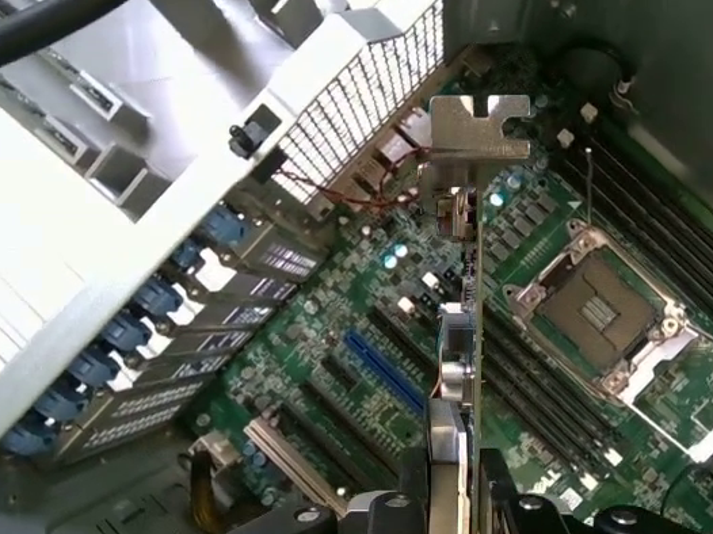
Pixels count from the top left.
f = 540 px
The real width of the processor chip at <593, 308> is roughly 5.8 cm.
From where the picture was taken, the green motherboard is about 33.3 cm away.
